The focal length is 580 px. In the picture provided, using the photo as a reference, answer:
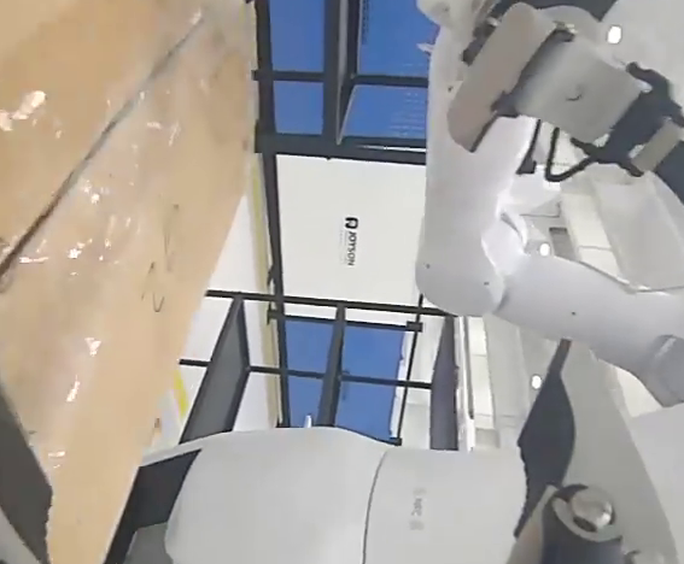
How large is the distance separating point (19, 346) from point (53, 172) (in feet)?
0.147

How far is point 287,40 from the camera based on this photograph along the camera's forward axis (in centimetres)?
302.0

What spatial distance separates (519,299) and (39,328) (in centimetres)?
56.7

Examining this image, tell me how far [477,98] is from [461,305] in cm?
39.3

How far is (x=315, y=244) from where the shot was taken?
371.8cm

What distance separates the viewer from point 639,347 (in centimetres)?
62.5

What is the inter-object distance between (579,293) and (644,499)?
0.575m

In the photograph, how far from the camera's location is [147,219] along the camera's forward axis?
0.678 feet

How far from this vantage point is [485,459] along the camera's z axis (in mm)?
534

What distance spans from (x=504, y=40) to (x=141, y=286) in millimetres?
189

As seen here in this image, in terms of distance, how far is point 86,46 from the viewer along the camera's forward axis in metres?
0.153

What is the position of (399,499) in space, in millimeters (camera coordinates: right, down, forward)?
(50, 187, 492)

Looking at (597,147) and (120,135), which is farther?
(597,147)

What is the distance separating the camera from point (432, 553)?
18.02 inches

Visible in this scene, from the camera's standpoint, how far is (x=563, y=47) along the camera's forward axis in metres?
0.288

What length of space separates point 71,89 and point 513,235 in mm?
531

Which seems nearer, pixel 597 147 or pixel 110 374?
pixel 110 374

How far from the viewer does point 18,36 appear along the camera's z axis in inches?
4.79

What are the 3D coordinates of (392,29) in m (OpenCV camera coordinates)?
(0.247, -1.248, 2.973)

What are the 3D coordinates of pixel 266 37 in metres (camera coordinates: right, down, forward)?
(-0.394, -1.262, 3.034)
